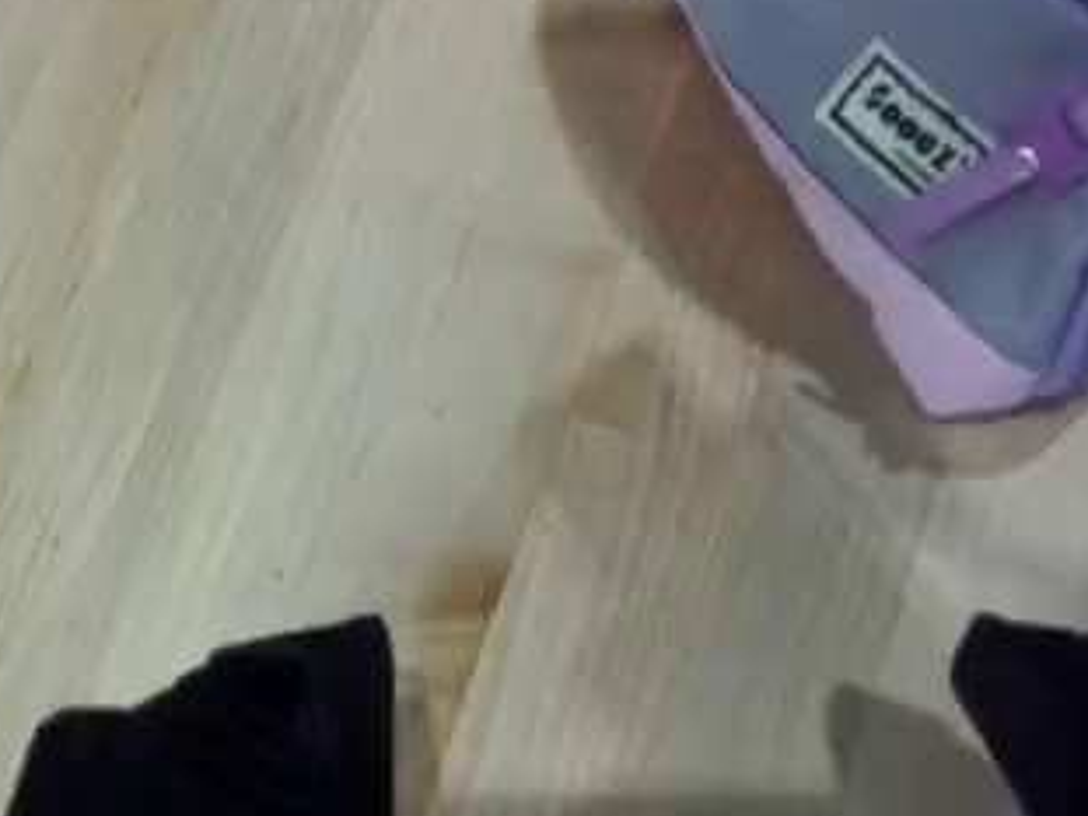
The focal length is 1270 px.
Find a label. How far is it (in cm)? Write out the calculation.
Location: (904, 131)
Opposite edges: (844, 78), (953, 172)
Apparent size = √((953 - 844)² + (172 - 78)²) = 144 px
Physical size ≈ 3.2 cm
Depth = focal length × physical size / apparent size = 1270 × 3.2 / 144 = 28.2 cm
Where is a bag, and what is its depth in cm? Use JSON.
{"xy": [960, 61], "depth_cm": 26.2}
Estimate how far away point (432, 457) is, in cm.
33.1
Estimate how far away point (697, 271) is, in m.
0.334
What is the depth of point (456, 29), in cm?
36.2
